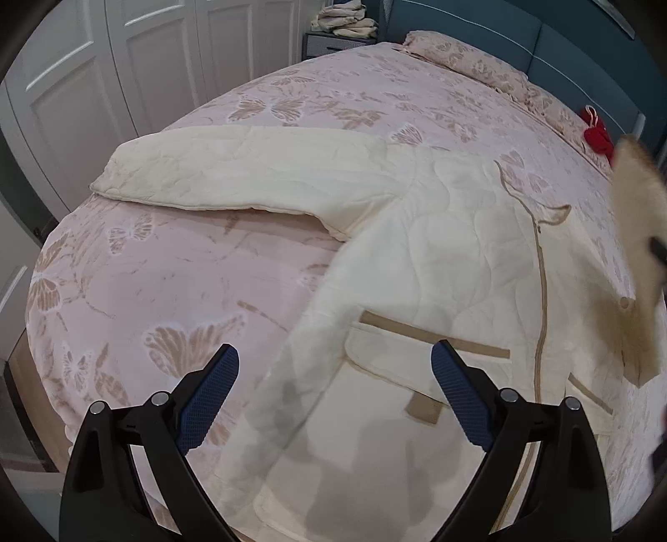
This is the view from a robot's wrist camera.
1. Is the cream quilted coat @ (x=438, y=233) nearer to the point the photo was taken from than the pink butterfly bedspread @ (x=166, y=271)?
No.
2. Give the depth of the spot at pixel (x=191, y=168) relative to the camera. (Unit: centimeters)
I'd say 26.9cm.
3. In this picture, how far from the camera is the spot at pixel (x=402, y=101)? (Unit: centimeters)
The camera is 48.3cm from the spot at pixel (x=402, y=101).
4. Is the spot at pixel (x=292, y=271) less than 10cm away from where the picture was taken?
No.
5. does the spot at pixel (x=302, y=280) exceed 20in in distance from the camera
No.
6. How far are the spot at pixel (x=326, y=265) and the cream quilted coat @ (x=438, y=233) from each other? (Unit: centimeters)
12.0cm or so.
